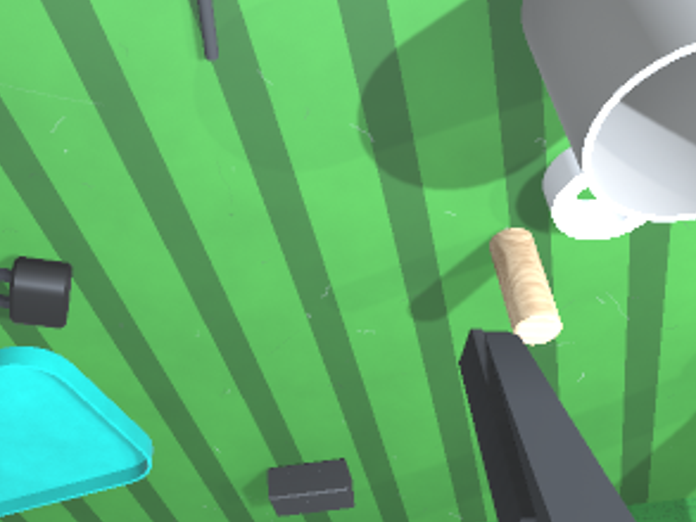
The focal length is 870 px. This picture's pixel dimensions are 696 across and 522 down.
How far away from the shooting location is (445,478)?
2.130 feet

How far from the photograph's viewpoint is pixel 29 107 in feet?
1.241

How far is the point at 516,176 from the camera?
0.439 meters

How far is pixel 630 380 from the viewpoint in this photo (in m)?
0.575

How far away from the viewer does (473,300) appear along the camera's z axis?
1.656 feet

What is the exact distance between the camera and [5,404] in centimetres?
53.8

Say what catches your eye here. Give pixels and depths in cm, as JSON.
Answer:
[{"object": "cylinder", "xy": [523, 285], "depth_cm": 43.8}]
